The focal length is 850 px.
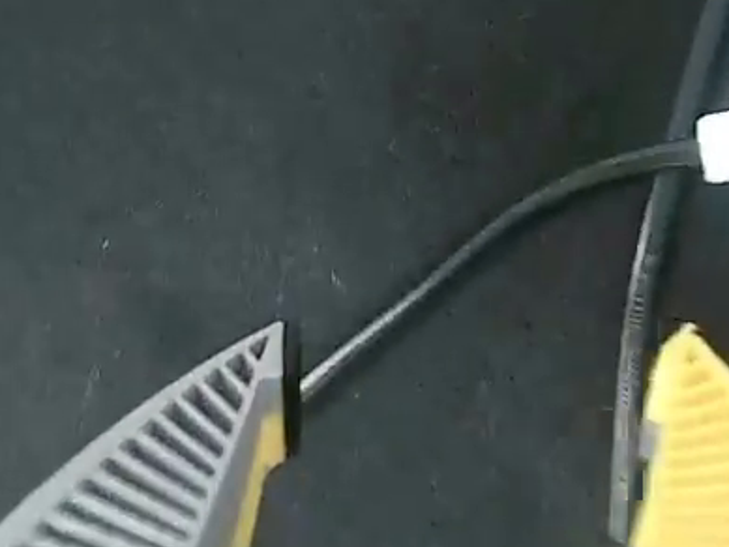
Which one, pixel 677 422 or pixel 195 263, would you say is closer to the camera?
pixel 677 422

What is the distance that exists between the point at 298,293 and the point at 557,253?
0.057 meters

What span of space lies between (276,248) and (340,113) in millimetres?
33

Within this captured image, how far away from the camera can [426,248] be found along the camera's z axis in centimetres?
17.9

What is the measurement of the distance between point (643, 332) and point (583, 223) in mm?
23

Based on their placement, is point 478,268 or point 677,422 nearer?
point 677,422

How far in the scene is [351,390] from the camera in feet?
0.609

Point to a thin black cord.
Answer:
[501, 223]

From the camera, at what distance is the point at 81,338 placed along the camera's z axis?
21.0 centimetres

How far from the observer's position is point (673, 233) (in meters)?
0.163

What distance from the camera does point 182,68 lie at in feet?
0.652

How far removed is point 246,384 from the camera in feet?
0.376

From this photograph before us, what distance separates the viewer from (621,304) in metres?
0.166

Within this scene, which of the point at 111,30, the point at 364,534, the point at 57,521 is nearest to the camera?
the point at 57,521

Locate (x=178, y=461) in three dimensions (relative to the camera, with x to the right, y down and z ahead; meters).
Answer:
(-0.021, 0.021, 0.098)

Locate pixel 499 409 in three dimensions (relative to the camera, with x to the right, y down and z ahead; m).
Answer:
(0.027, 0.027, 0.175)

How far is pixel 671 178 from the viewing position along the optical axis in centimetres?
16.2

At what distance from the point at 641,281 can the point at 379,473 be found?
2.64 inches
